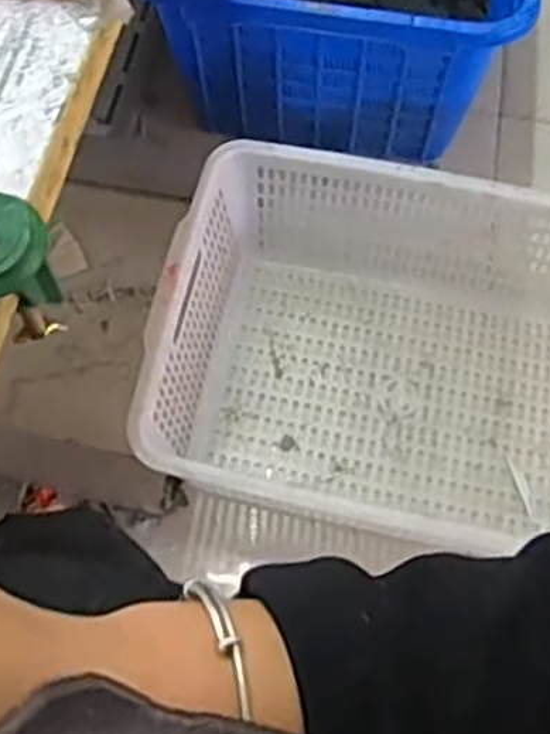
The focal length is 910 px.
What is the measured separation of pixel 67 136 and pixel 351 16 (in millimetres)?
569

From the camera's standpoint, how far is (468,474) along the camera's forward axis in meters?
1.21

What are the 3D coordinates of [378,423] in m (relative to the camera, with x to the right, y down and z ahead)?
(0.135, 0.066, 1.231)

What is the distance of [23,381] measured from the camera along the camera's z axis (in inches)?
50.42

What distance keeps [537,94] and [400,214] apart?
404mm

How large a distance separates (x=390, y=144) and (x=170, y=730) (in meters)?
1.16

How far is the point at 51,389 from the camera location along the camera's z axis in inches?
50.45

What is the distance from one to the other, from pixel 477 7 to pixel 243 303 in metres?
0.54

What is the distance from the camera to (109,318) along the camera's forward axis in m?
1.30

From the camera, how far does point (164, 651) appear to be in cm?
30.2

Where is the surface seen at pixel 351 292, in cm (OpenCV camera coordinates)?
(10.9, -11.0, 129.9)

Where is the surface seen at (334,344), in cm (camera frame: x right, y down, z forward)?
(8.1, -3.6, 126.6)

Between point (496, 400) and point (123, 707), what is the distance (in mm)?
1083

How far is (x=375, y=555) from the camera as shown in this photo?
1223 millimetres

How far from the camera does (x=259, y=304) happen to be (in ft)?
4.23

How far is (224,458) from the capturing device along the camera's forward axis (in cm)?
120.9

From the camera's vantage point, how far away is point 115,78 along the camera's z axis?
1.41 meters
